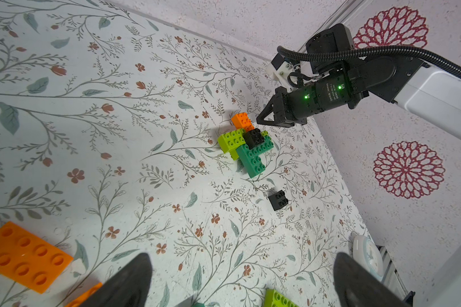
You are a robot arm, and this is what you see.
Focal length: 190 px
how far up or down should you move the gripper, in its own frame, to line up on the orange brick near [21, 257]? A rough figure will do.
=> 7 cm down
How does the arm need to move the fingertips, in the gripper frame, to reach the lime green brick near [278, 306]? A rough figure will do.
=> 5 cm to the right, 25 cm down, 11 cm forward
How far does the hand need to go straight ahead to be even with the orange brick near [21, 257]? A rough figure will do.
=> 5 cm
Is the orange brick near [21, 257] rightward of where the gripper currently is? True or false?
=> False
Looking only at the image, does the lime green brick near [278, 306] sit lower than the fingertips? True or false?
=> True
